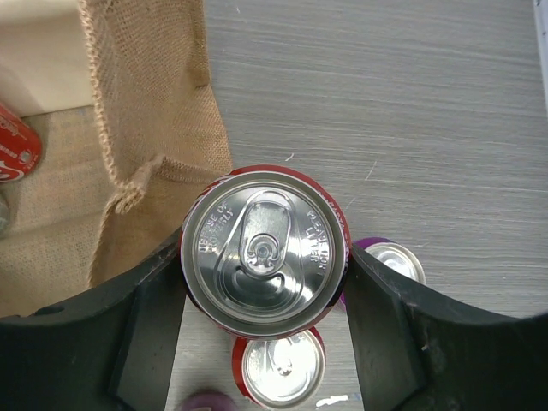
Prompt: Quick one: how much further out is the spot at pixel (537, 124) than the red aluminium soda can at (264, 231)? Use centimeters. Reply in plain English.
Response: My estimate is 29.2 centimetres.

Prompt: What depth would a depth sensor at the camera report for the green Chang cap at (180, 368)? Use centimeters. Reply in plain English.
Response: This photo doesn't show any green Chang cap.

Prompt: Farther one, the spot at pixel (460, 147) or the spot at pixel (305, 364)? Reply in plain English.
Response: My answer is the spot at pixel (460, 147).

